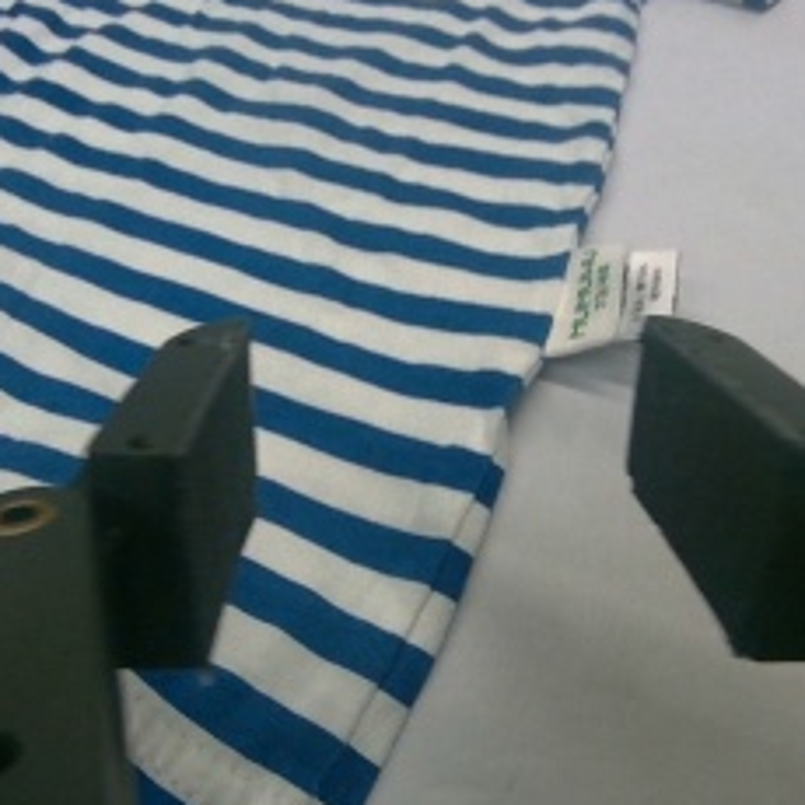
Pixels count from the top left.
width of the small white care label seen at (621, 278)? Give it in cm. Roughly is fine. 2 cm
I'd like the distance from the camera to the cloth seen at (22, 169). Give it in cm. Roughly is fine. 21 cm
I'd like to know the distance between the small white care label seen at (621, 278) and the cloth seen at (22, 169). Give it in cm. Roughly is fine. 17 cm
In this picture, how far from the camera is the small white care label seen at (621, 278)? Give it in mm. 162 mm
